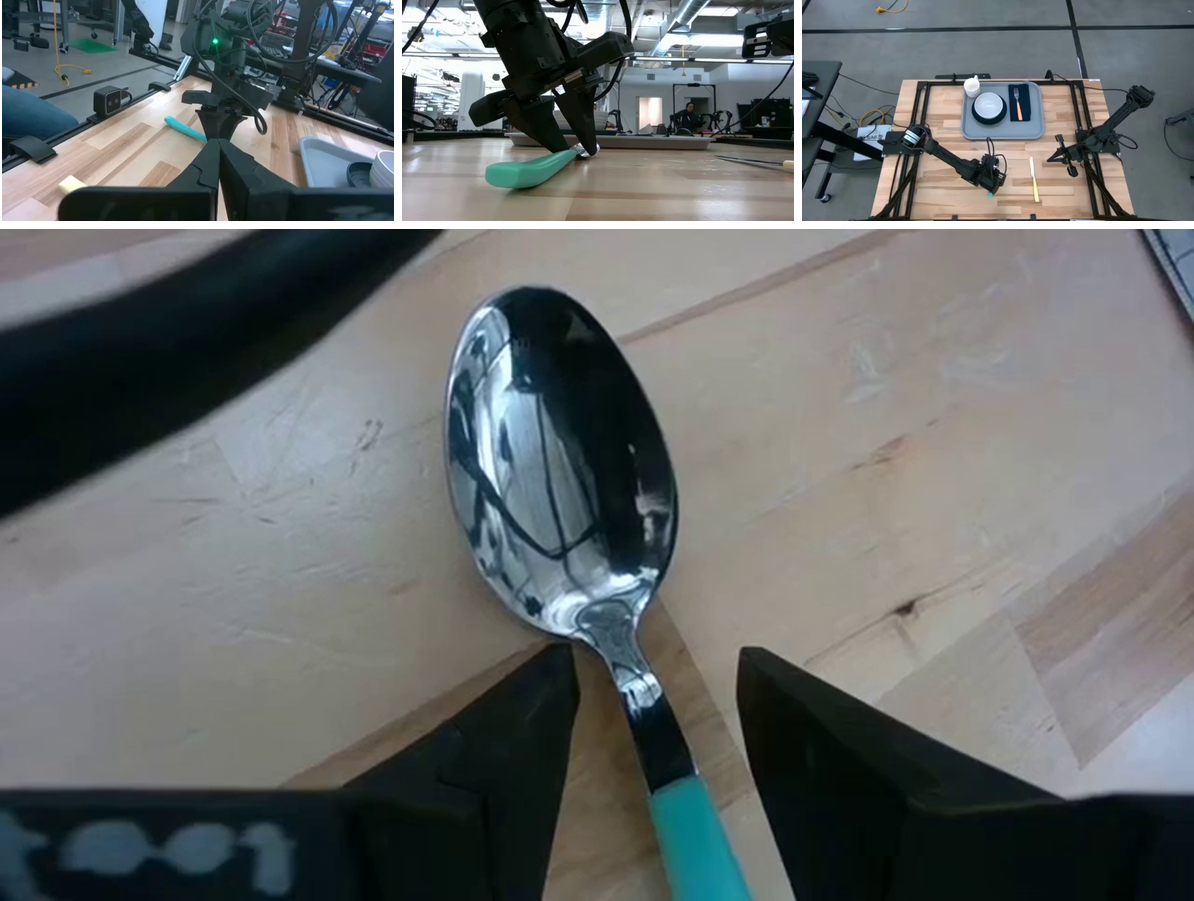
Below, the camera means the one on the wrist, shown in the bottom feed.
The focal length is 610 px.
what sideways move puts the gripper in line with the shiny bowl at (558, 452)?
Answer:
Left by 1.6 centimetres
